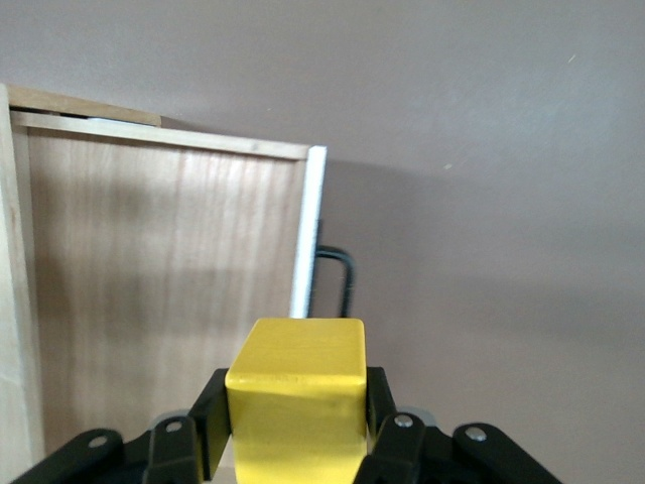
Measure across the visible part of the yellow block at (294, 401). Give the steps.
Physical span ≈ 4.9 cm
Endpoints: (229, 401), (364, 401)
Span in the image = 364 − 229 = 135 px
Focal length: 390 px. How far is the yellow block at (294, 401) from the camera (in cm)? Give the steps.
Depth = focal length × physical span / span in the image = 390 × 4.9 / 135 = 14.2 cm
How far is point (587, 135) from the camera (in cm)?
39.0
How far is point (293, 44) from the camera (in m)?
0.39
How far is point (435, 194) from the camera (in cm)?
41.4
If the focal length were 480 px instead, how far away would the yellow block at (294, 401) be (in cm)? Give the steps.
Depth = focal length × physical span / span in the image = 480 × 4.9 / 135 = 17.4 cm
